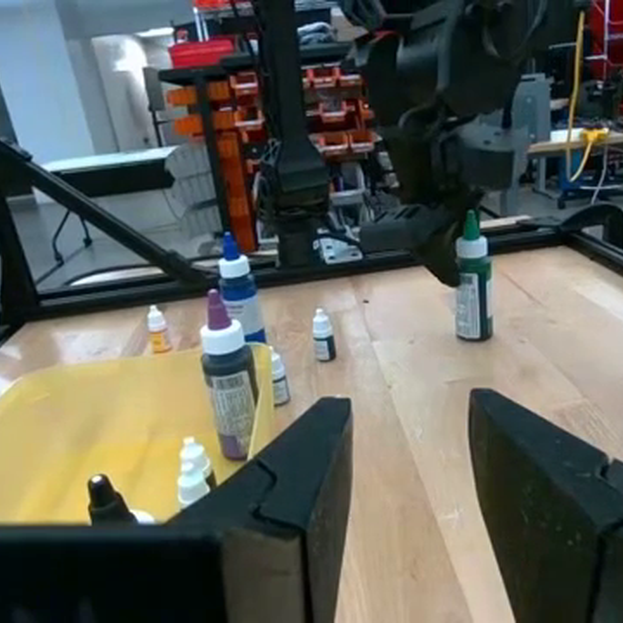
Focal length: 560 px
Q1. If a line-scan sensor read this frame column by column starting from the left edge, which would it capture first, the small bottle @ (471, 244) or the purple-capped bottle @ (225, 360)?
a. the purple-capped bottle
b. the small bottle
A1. a

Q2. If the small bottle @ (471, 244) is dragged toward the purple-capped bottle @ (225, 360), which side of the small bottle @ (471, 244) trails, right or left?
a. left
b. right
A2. b

